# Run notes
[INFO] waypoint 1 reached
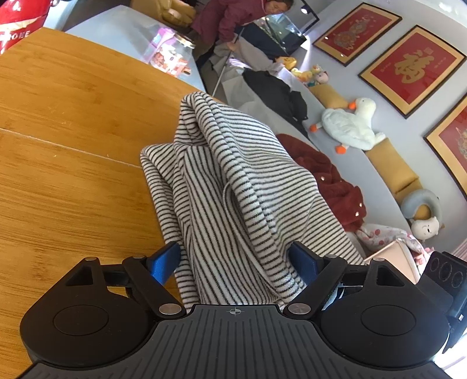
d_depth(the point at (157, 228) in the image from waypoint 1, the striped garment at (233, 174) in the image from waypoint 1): 0.038 m.
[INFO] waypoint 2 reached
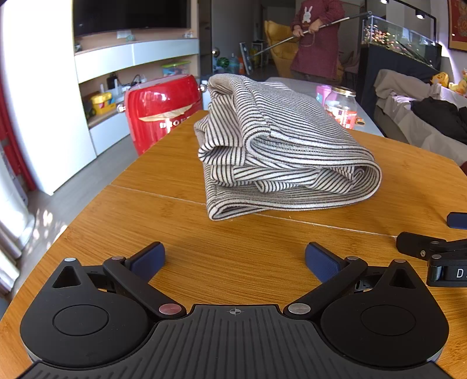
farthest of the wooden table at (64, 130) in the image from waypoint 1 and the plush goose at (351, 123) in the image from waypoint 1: The plush goose.
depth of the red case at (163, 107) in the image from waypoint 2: 0.577 m.
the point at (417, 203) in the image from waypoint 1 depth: 0.987 m.
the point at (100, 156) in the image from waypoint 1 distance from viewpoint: 0.164 m.
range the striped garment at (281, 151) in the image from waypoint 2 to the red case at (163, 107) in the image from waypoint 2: 0.517 m.
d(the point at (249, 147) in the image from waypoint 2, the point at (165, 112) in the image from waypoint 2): 0.521 m.
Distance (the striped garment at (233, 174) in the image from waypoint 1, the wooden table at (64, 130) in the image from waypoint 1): 0.157 m.
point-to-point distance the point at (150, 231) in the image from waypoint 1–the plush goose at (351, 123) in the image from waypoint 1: 1.693 m.
